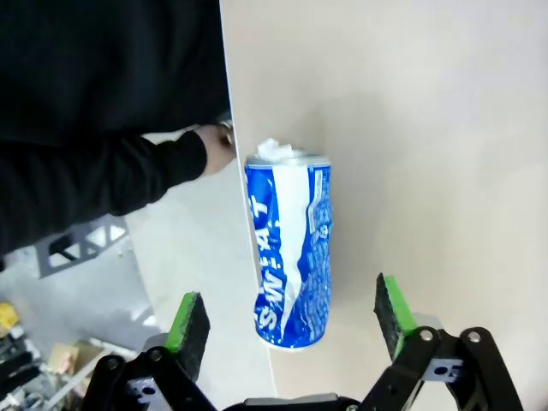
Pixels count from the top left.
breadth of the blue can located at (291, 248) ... 0.044 m
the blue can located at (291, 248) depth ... 0.169 m
